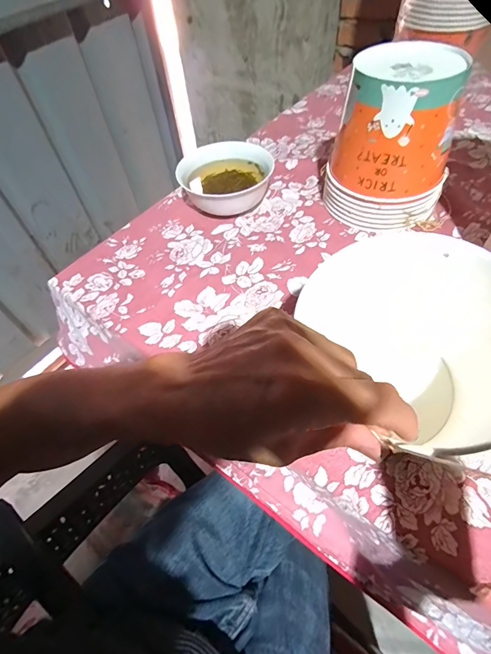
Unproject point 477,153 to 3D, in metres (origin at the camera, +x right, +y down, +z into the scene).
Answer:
(0.403, -0.302, 0.609)

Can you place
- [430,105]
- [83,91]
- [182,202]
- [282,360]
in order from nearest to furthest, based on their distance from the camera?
[282,360] → [430,105] → [182,202] → [83,91]

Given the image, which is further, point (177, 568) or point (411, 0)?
point (411, 0)

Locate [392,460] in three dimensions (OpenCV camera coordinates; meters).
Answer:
(0.137, 0.124, 0.327)

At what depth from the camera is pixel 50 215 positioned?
3.781 ft

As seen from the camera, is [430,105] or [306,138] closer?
[430,105]

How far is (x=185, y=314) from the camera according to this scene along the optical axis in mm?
450

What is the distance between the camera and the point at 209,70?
1.125 metres

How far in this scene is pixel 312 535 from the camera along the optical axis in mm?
425

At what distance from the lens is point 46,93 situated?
1.006 metres

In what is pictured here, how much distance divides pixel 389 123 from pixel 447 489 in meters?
0.394

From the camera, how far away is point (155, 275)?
496 millimetres

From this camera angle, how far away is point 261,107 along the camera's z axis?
1.083 m

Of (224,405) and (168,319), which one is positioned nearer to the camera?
(224,405)

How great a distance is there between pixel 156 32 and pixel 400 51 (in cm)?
99.1

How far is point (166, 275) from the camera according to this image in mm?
494

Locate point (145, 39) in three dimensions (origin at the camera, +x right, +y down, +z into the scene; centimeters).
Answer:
(-31.4, -90.4, 109.4)

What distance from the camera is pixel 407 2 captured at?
2.047 feet

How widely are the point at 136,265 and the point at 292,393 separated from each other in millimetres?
408

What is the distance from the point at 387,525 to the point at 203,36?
130.6 centimetres

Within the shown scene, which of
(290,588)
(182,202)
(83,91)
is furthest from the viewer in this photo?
(83,91)

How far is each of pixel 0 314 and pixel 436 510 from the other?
1.459 meters

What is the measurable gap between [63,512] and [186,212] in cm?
46.7
